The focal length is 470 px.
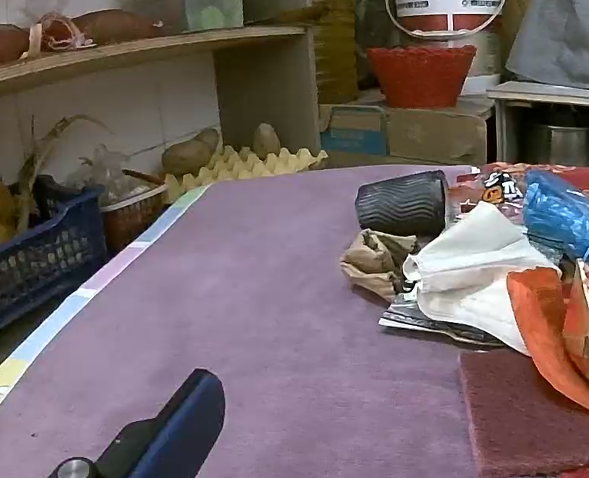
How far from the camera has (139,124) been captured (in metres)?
0.910

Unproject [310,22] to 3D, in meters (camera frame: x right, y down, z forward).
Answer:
(0.013, -0.425, 0.876)

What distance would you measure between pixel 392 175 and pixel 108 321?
0.371m

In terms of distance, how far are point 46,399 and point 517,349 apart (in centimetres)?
29.3

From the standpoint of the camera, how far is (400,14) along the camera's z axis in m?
1.072

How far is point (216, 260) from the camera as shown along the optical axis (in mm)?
432

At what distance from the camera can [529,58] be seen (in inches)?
38.23

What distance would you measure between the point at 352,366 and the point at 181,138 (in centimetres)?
85.0

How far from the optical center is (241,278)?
39.3cm

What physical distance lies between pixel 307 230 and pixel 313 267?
8.2 cm

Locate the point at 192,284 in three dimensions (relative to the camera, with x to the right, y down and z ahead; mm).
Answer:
(-87, 38, 396)

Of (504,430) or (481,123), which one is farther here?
(481,123)

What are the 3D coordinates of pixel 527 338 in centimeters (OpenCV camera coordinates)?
(10.0, 4.4, 18.6)

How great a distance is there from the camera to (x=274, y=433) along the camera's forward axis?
227 mm

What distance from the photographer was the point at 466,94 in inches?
39.74

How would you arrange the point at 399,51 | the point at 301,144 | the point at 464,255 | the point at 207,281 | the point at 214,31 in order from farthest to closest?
the point at 301,144, the point at 399,51, the point at 214,31, the point at 207,281, the point at 464,255

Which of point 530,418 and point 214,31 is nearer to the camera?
point 530,418

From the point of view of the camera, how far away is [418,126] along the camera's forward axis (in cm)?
85.9

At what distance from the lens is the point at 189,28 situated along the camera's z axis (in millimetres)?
741

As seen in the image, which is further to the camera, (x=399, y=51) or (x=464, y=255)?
(x=399, y=51)

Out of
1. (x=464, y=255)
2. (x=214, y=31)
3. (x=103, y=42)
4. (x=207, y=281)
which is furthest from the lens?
(x=214, y=31)

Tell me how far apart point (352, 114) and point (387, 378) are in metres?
0.766

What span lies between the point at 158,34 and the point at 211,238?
1.216 ft
